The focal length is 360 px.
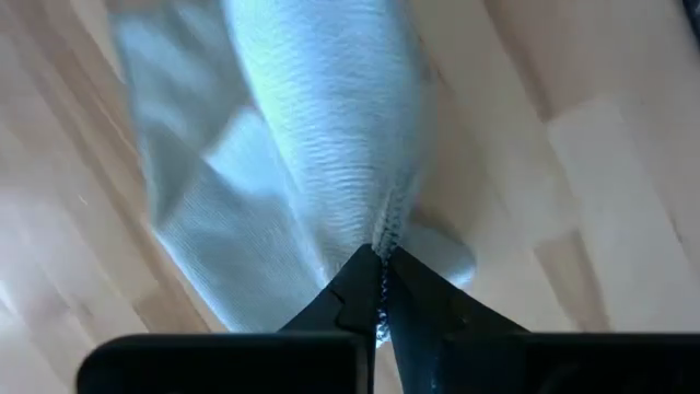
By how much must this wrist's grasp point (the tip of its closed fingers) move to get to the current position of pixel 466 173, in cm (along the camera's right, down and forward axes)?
(6.7, -3.7, 13.0)

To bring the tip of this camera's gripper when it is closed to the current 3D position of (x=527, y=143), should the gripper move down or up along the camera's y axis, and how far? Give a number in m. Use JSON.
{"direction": "up", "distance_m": 0.056}

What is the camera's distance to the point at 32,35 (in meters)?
0.238

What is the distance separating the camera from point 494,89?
0.227 m

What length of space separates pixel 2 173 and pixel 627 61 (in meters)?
0.435

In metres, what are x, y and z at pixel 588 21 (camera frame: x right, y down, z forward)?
(0.146, -0.110, 0.216)

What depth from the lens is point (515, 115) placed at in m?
0.230

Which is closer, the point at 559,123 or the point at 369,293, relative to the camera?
the point at 369,293

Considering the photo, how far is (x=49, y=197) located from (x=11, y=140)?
0.046 meters

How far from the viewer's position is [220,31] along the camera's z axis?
222 mm

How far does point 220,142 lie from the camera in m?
0.232

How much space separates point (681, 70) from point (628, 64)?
36mm

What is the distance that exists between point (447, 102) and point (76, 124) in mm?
258

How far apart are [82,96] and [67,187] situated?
67 mm

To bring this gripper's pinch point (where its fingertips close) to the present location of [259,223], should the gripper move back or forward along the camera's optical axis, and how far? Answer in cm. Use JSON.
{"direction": "forward", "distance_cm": 12.7}

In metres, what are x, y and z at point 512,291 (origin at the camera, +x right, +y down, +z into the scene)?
(0.116, 0.067, 0.257)

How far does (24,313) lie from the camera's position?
0.900 ft

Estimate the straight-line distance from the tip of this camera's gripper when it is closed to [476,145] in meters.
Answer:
0.155

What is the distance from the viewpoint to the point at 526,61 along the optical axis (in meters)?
0.222

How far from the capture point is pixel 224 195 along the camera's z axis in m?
0.236

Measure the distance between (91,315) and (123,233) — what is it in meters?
0.074

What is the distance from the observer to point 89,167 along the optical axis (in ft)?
0.829

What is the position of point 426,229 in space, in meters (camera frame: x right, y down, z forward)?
(0.051, 0.020, 0.245)

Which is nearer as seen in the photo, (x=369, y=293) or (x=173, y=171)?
(x=369, y=293)

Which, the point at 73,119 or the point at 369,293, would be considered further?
the point at 73,119
